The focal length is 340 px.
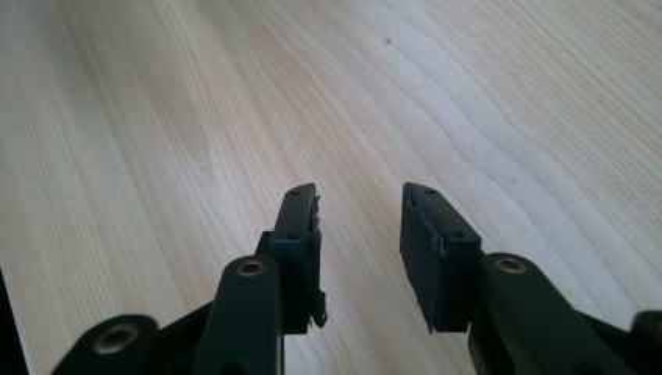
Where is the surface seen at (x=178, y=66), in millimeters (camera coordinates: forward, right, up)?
(191, -86, 68)

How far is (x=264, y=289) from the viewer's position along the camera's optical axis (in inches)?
2.47

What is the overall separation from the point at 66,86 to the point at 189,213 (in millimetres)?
117

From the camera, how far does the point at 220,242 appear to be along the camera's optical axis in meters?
0.162

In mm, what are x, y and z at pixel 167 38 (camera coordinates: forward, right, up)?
(197, -95, 87)

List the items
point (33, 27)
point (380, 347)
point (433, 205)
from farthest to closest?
1. point (33, 27)
2. point (380, 347)
3. point (433, 205)

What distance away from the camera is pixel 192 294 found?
0.158 metres

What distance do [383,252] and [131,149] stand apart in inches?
5.63

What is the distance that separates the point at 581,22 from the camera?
0.532ft

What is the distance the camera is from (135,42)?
20.0cm

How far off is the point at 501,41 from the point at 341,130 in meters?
0.090

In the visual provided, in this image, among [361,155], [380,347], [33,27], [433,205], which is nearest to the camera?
[433,205]

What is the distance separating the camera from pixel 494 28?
0.551 ft

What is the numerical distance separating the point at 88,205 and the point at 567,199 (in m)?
0.232

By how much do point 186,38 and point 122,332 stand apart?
0.184 m

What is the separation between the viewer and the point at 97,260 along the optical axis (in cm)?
17.0

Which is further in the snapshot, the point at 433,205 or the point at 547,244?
the point at 547,244

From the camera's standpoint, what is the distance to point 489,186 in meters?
0.151

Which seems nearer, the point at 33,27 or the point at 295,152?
the point at 295,152

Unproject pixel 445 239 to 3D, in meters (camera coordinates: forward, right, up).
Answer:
(0.071, 0.024, -0.011)

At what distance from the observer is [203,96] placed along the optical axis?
183mm

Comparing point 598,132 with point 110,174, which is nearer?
point 598,132

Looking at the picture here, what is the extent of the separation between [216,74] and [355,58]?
3.00 inches
